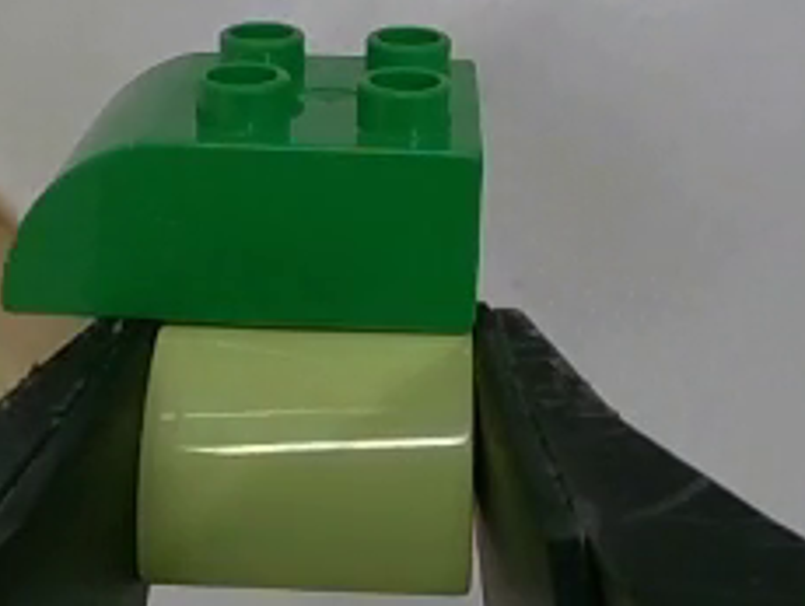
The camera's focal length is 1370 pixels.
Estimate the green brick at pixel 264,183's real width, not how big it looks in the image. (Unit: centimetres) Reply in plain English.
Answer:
It's about 4.0 centimeters across.
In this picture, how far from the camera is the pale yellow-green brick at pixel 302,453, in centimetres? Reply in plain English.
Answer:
It's about 12.8 centimeters away.
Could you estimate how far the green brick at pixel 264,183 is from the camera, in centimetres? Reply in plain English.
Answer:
Estimated at 13.2 centimeters.
